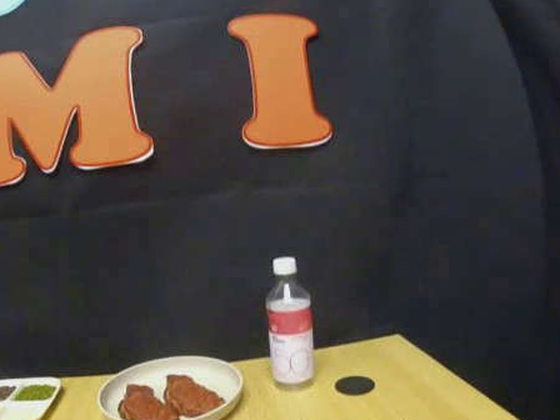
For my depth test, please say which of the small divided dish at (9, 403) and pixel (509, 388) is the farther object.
pixel (509, 388)
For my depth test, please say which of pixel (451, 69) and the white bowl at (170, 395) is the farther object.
pixel (451, 69)
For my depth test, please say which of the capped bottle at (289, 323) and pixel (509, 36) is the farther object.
pixel (509, 36)
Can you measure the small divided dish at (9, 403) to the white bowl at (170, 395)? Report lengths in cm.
24.5
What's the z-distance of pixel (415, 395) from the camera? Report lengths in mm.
432
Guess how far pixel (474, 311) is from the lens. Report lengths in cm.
70.1
